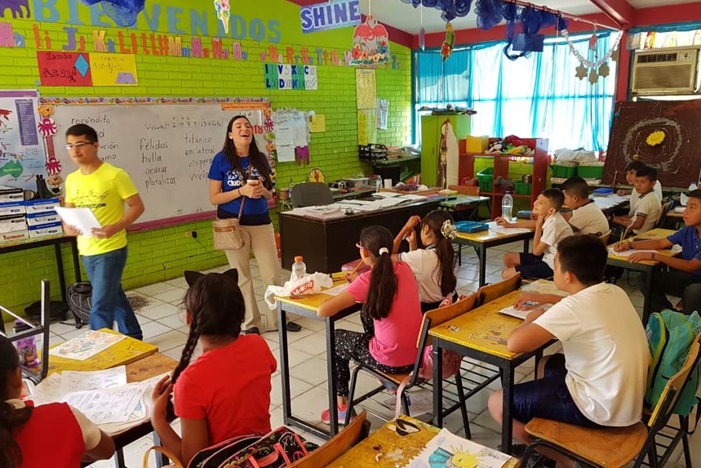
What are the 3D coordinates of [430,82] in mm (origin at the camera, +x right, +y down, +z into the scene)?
(1302, -2472, 9168)

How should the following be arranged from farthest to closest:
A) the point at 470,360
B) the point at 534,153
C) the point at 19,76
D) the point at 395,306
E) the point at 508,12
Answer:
1. the point at 534,153
2. the point at 508,12
3. the point at 19,76
4. the point at 470,360
5. the point at 395,306

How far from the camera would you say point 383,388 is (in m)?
3.11

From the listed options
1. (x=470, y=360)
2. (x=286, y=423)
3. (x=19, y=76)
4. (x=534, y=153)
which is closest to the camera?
(x=286, y=423)

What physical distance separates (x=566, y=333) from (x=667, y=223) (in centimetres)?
482

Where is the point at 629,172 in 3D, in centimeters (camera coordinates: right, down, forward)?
(268, -59, 542)

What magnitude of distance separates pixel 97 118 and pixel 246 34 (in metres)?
2.11

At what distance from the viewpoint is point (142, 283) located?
231 inches

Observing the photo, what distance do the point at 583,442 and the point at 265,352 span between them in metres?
1.21

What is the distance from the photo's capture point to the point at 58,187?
5032 mm

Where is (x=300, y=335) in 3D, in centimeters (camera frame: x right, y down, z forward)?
(-39, 80, 441)

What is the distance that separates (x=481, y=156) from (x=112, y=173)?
598 centimetres

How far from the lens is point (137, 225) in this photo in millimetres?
5684

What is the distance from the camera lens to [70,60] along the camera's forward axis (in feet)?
16.7

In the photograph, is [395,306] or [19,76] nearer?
[395,306]

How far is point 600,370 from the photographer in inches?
81.9

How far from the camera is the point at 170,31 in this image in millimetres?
5807

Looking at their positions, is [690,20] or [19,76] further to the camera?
[690,20]

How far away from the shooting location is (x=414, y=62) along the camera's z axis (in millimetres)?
9269

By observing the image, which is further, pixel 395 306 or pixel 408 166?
pixel 408 166

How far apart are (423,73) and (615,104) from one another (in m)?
3.12

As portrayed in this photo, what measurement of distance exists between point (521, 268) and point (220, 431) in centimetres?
325

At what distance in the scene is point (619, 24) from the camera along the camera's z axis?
7.27 meters
